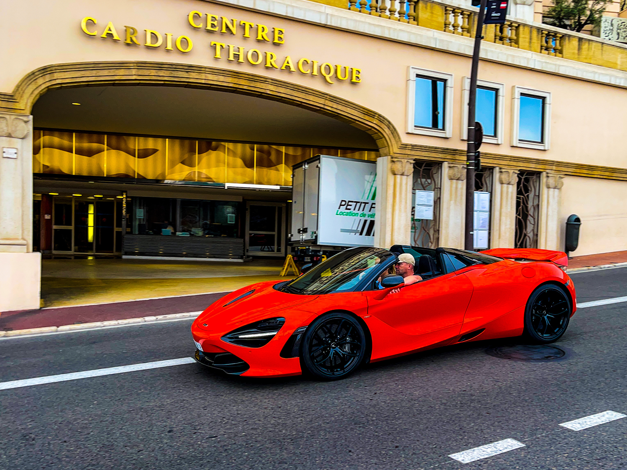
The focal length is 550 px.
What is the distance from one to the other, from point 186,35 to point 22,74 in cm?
321

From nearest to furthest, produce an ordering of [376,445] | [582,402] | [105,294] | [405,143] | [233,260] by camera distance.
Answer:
1. [376,445]
2. [582,402]
3. [105,294]
4. [405,143]
5. [233,260]

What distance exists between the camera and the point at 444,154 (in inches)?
590

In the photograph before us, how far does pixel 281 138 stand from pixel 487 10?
8881mm

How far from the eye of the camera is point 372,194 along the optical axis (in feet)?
49.0

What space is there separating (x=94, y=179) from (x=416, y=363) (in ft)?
55.2

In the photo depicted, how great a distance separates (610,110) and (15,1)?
16.8m

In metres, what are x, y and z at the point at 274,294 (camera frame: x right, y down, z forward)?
(-0.41, 0.64, 5.94)

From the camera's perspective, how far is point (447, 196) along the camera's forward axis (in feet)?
49.7

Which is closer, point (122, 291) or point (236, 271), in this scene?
point (122, 291)

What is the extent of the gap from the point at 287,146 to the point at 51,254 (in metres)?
10.3

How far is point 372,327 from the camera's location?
18.1 ft

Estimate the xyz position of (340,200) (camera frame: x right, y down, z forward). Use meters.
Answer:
(0.70, -0.89, 14.41)

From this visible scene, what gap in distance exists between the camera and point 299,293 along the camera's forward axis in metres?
5.88

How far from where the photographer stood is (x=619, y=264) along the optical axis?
586 inches

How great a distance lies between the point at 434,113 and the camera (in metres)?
15.0

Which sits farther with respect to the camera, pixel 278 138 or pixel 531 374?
pixel 278 138

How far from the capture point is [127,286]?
1316 centimetres

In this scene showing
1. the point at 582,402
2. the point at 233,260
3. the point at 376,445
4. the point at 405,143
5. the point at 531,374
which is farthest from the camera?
the point at 233,260

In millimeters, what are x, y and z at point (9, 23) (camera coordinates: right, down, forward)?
(-5477, -3807, 10516)

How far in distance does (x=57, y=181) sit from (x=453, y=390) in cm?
1857

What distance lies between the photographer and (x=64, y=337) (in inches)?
319

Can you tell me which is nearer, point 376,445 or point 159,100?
point 376,445
